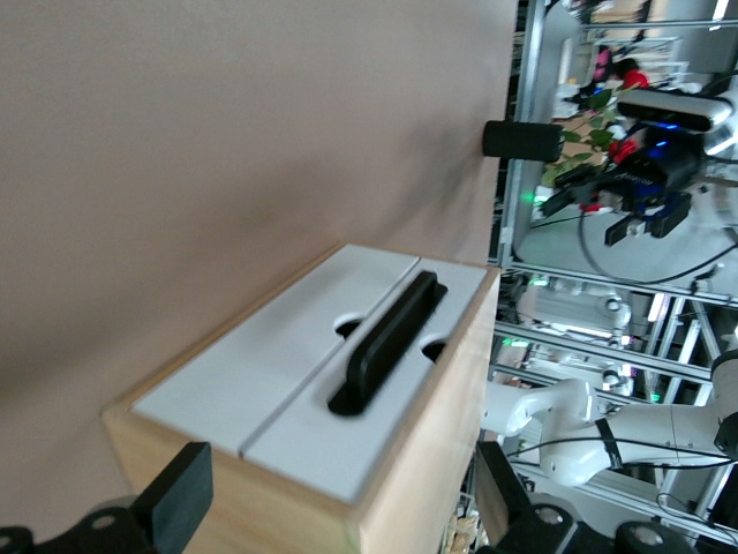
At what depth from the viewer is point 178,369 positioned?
1.237 feet

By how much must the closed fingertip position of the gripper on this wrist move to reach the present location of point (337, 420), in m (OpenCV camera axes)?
(-0.015, 0.035, 0.150)

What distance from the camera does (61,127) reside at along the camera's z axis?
263mm

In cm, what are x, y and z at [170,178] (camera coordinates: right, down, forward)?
(-15.4, -7.9, 33.9)

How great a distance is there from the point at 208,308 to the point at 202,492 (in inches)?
10.95

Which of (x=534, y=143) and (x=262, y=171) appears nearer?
(x=262, y=171)

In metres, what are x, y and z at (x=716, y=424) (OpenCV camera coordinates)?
(0.658, 0.272, 0.848)

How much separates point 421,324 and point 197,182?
0.748 ft

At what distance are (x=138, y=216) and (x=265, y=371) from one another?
153 mm

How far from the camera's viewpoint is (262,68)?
408 millimetres

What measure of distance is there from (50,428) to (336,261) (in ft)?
1.091

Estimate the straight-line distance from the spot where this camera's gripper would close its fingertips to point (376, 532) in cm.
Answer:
12.9

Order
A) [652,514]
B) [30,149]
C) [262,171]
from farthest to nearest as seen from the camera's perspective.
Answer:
[652,514]
[262,171]
[30,149]

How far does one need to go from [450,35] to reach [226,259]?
0.686 m

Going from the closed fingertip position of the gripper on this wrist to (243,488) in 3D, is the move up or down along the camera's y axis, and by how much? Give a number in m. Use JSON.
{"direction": "down", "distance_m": 0.067}

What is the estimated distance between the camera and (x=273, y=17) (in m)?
0.408

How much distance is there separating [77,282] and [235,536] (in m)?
0.203

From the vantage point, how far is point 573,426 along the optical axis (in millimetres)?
925

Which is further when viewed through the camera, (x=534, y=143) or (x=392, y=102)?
(x=534, y=143)

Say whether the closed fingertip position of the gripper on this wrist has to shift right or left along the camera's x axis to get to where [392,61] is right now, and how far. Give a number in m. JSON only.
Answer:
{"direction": "right", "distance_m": 0.039}

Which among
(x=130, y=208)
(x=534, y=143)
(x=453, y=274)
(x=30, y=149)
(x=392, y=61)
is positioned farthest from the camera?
(x=534, y=143)

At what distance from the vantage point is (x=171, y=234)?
1.145 feet

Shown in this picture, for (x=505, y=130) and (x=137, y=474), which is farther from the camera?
(x=505, y=130)

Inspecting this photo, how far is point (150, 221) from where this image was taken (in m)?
0.330

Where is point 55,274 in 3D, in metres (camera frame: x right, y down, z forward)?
(-0.197, -0.005, 0.275)

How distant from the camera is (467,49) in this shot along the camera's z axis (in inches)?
38.05

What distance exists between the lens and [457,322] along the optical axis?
1.389 feet
